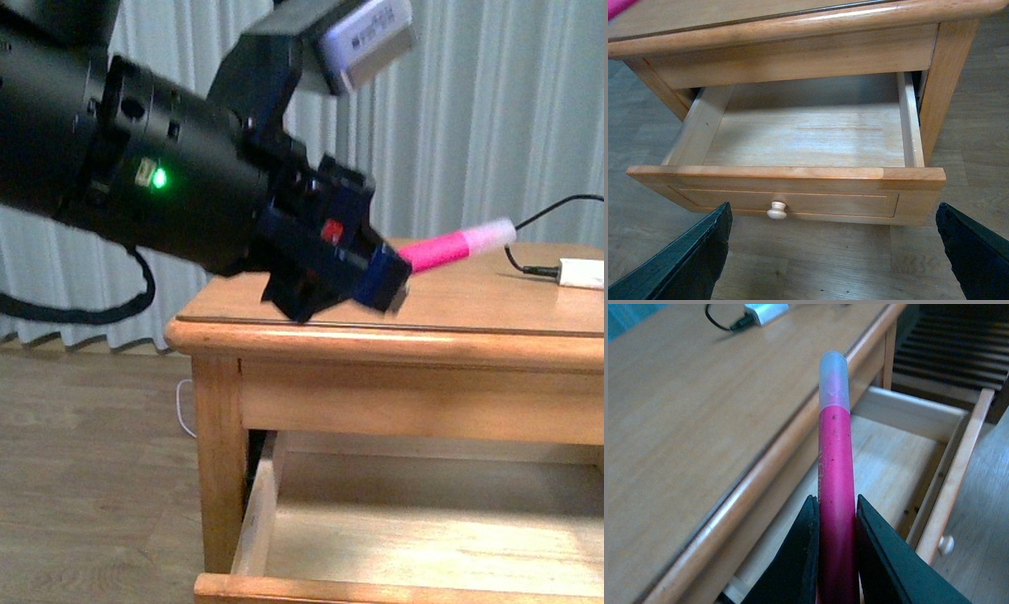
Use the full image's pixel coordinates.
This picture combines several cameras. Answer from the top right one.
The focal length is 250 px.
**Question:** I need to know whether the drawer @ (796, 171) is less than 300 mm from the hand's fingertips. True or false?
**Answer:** True

